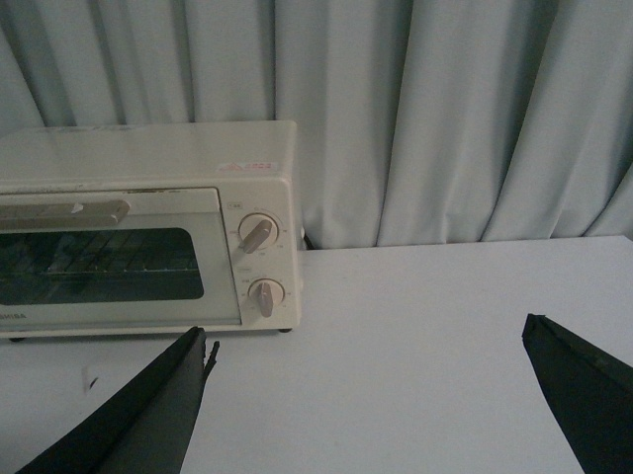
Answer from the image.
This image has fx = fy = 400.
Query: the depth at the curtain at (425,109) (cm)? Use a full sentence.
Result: The camera sees the curtain at (425,109) at a depth of 48.5 cm.
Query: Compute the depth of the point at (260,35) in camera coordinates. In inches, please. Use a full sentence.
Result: The camera is separated from the point at (260,35) by 18.0 in.
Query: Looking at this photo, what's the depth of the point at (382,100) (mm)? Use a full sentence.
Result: The camera sees the point at (382,100) at a depth of 498 mm.
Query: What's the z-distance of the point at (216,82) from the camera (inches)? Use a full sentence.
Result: The point at (216,82) is at a depth of 18.9 in.
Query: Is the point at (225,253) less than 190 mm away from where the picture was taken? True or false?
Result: false
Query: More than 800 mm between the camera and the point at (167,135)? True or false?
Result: false
